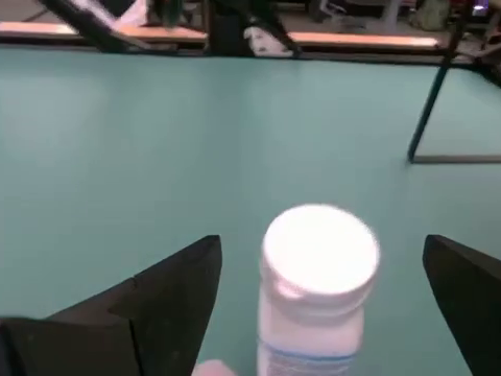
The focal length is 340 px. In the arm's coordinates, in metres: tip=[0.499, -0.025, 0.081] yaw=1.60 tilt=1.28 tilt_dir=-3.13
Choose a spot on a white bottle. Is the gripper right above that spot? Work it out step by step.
White bottle: pixel (315, 282)
Spot straight below the gripper: (321, 249)
Gap right in the picture ≈ -0.001 m
Gap up in the picture ≈ -0.010 m
Picture right, in the arm's axes = (cos(yaw), sin(yaw)) = (cos(1.60), sin(1.60)) = (-0.029, 1.000)
Picture up, in the arm's axes = (-sin(yaw), cos(yaw)) = (-1.000, -0.029)
Move = gap right × picture right + gap up × picture up = -0.001 × (-0.029, 1.000) + (-0.010) × (-1.000, -0.029) = (0.010, -0.001) m
Goal = tip + move = (0.499, -0.025) + (0.010, -0.001) = (0.509, -0.026) m
Distance to move = √(0.010² + (-0.001)²) = 0.010 m
Lined up (within 0.02 m)? 0.010 < 0.02, so yes
